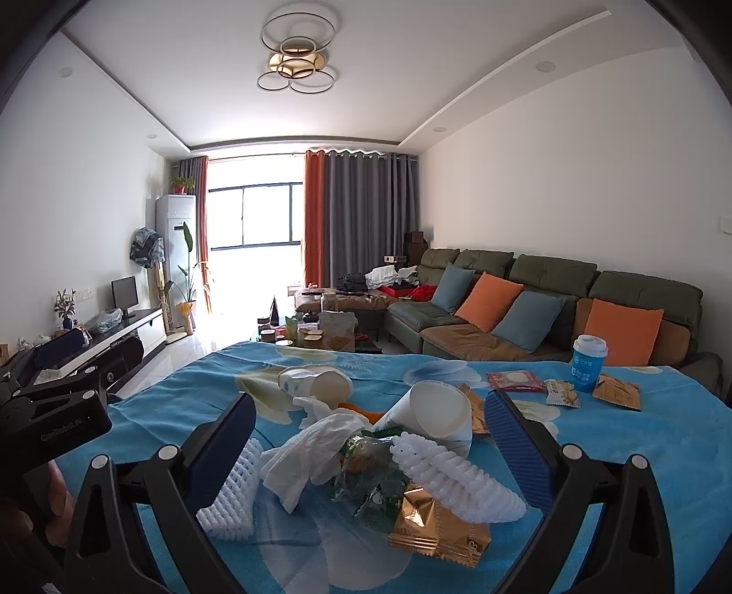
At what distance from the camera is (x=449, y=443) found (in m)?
0.174

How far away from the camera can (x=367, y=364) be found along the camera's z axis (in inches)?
17.62

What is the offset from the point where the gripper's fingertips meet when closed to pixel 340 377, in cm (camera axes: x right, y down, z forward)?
(-3.3, 3.1, 17.7)

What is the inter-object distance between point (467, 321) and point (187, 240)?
317.3 centimetres

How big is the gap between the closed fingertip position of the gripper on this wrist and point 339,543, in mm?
121

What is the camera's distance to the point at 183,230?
9.249 feet

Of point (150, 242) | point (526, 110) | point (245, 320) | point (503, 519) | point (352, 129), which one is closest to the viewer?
point (503, 519)

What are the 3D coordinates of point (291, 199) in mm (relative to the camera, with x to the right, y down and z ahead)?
(-1121, -1695, 3719)

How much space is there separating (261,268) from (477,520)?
417.4cm

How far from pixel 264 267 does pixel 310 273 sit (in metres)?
0.757

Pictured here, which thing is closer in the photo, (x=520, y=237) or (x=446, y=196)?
(x=520, y=237)

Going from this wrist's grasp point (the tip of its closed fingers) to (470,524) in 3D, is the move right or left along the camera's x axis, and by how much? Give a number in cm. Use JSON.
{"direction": "right", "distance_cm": 5.4}

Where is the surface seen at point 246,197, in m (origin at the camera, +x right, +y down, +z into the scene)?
(-1.785, -1.729, 3.552)

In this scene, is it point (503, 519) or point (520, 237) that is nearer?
point (503, 519)

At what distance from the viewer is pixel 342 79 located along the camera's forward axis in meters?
1.755

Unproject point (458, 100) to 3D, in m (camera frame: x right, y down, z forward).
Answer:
(0.829, -2.006, 1.937)

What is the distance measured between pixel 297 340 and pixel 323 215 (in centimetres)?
281.5

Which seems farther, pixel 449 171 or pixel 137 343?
pixel 449 171

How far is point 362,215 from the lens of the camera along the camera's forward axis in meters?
3.727

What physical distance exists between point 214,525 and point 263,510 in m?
0.048

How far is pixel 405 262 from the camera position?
3.715m

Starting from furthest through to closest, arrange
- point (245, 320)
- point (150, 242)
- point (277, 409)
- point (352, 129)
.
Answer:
1. point (245, 320)
2. point (352, 129)
3. point (150, 242)
4. point (277, 409)

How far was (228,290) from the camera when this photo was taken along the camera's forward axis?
148.38 inches

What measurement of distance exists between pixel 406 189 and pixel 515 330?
9.960ft

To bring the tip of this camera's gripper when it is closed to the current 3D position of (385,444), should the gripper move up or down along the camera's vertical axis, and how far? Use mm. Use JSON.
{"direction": "down", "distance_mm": 53}

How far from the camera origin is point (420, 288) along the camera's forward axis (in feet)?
8.810

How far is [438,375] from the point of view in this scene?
0.406 m
